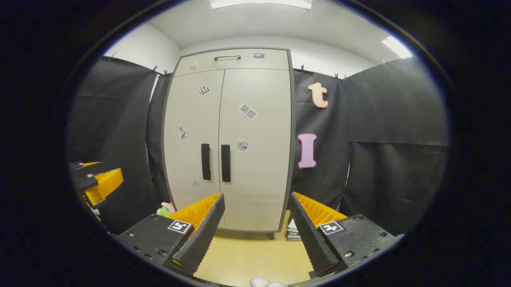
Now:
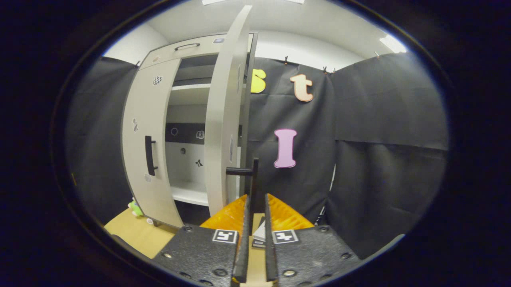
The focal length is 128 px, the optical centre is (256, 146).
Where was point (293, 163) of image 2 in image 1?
[314, 163]
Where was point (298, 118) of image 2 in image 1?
[316, 123]
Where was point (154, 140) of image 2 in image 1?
[210, 147]
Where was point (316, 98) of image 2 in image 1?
[331, 104]
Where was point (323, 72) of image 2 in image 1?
[335, 79]
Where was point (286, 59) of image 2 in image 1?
[302, 67]
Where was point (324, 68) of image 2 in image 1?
[336, 75]
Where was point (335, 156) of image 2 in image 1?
[349, 156]
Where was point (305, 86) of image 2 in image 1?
[321, 93]
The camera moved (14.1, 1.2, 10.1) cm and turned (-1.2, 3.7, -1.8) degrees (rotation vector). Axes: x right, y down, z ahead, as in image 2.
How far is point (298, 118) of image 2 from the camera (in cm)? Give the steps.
Match in image 1: (316, 123)
Lens distortion: too large to triangulate
Depth ~ 91.2 cm
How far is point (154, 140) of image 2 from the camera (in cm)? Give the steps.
Match in image 1: (210, 147)
Lens distortion: too large to triangulate
Depth ~ 33.0 cm
